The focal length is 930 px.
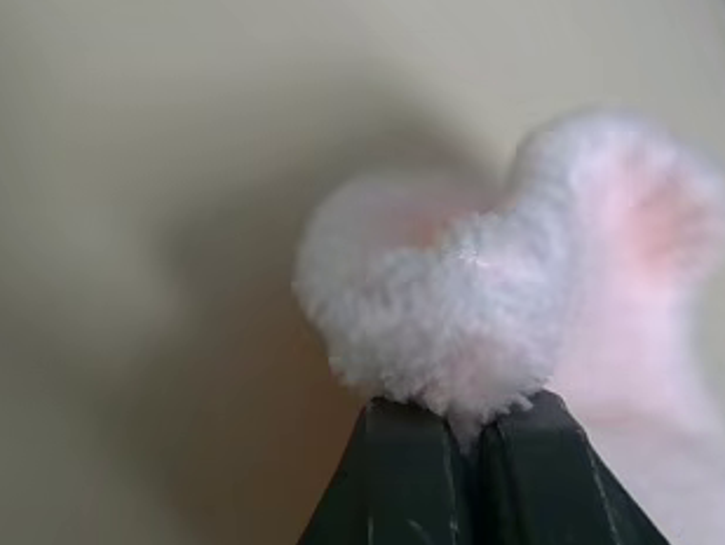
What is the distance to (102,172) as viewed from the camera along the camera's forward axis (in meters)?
0.116

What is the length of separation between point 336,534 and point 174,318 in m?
0.052

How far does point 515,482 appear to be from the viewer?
0.230ft

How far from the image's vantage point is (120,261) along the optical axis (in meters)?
0.112

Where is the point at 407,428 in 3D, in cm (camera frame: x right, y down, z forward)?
(0.4, 1.3, 7.5)

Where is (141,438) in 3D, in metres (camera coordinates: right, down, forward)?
(-0.024, 0.018, 0.102)

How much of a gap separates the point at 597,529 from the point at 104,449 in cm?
5.5

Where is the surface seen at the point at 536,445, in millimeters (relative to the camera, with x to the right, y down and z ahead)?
(14, 14, 73)

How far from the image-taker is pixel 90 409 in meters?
0.100

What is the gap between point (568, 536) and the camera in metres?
0.066

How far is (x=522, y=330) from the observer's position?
8.3cm

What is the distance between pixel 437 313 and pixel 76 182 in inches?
2.12

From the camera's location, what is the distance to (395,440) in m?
0.074

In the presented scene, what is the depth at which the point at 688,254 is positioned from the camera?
0.434 ft

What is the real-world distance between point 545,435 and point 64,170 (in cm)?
6.8

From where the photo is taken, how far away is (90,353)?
0.338 feet
